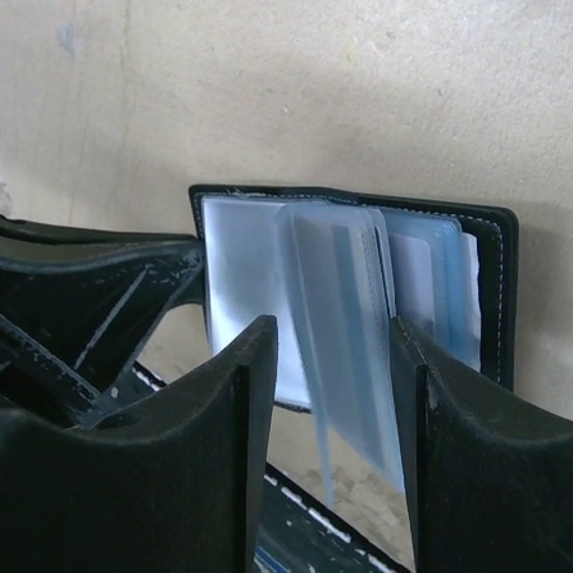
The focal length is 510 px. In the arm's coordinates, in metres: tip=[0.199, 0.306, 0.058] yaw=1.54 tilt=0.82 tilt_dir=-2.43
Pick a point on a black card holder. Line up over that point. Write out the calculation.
Black card holder: at (495, 226)
Where the gripper would land: (369, 304)
Error right in the image ≈ 0.034 m
Error up in the image ≈ 0.028 m
Image right, in the arm's axes = (cos(yaw), sin(yaw)) = (cos(1.54), sin(1.54)) = (0.031, 1.000)
Image up, in the arm's axes = (-sin(yaw), cos(yaw)) = (-1.000, 0.031)
Move = error right × image right + error up × image up = 0.034 × (0.031, 1.000) + 0.028 × (-1.000, 0.031) = (-0.027, 0.035) m
Goal = tip + move = (0.199, 0.306) + (-0.027, 0.035) = (0.172, 0.341) m
Length of the move = √((-0.027)² + 0.035²) = 0.044 m
Lined up already (within 0.02 m)? 0.044 ≥ 0.02, so no
